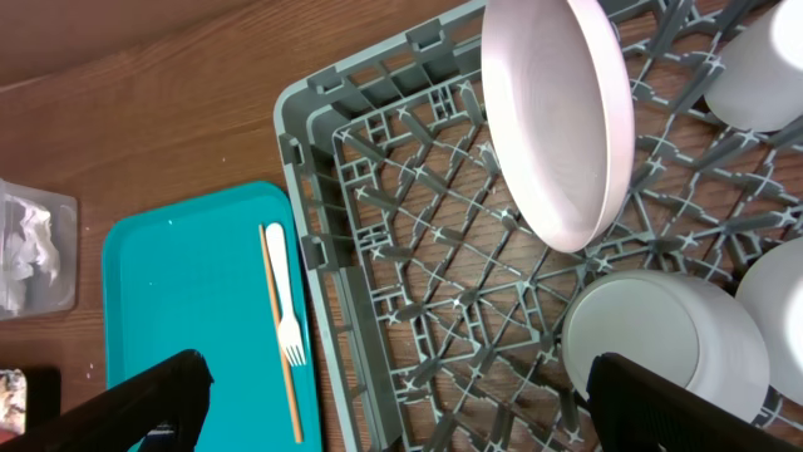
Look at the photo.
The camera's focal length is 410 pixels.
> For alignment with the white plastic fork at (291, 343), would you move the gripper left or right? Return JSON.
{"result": "left"}
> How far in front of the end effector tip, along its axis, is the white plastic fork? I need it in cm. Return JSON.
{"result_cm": 27.1}
